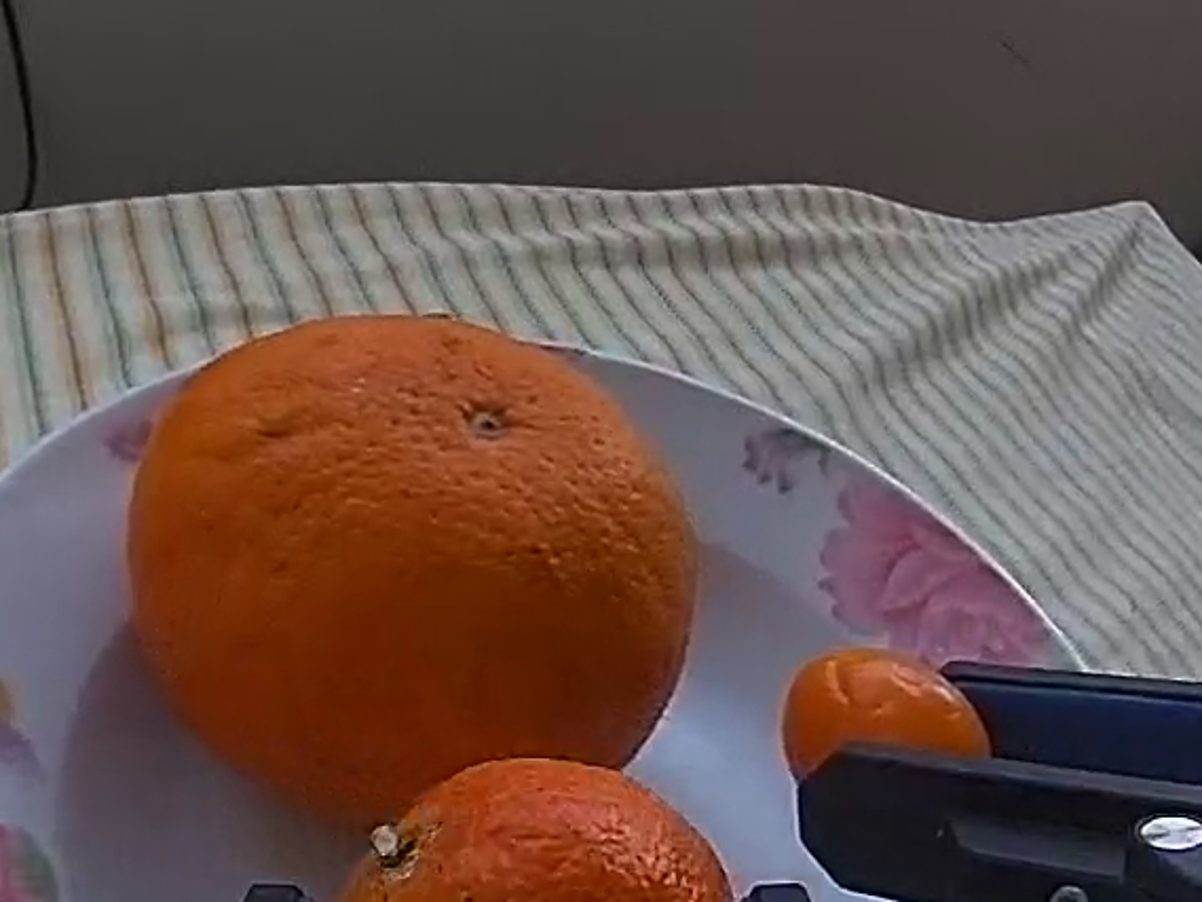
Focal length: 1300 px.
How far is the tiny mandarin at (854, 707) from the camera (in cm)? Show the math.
Real size ~ 2.3 cm
Edges: (782, 715), (962, 696)
Size in pixels = sqrt((962 - 782)**2 + (715 - 696)**2) = 181 px
Depth = focal length * real size / size in pixels = 1300 * 2.3 / 181 = 16.5 cm
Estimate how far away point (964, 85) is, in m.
0.612
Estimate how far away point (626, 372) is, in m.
0.223
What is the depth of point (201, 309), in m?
0.262
